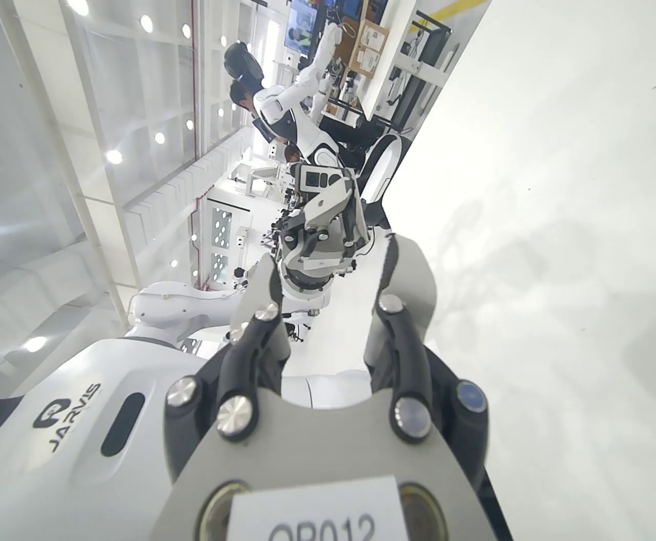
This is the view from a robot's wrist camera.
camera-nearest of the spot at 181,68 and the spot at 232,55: the spot at 232,55
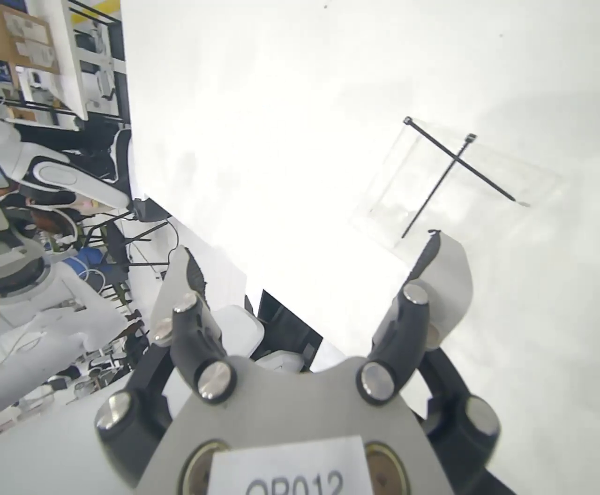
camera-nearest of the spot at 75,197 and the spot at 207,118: the spot at 207,118
